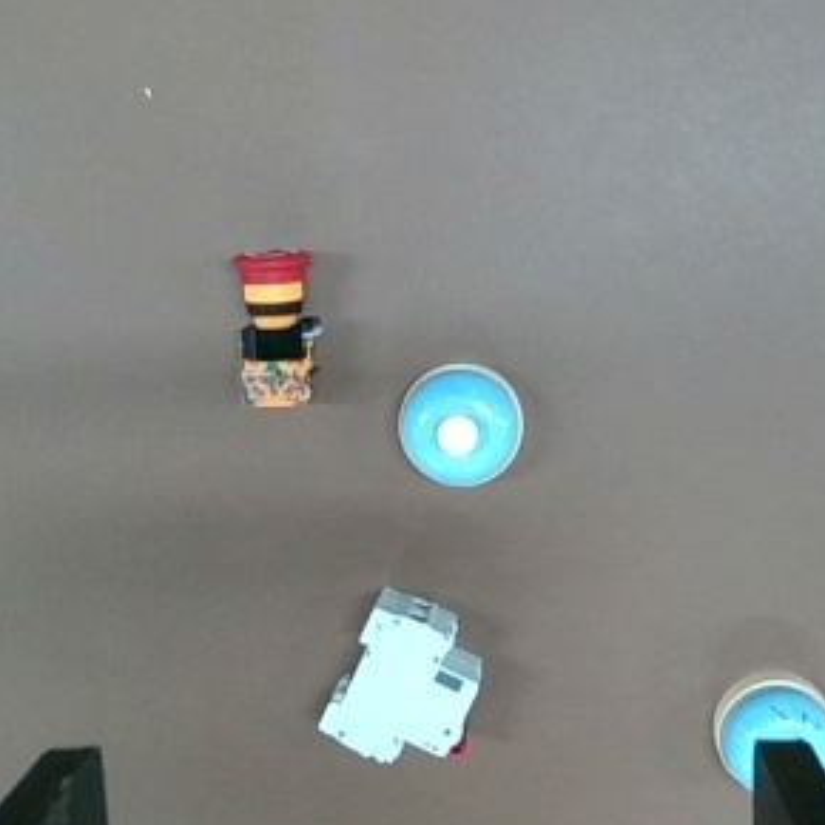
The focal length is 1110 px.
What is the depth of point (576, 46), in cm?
55.3
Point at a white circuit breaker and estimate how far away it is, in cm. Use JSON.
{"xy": [411, 692], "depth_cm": 55.9}
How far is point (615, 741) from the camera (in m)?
0.595
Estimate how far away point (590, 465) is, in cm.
57.8
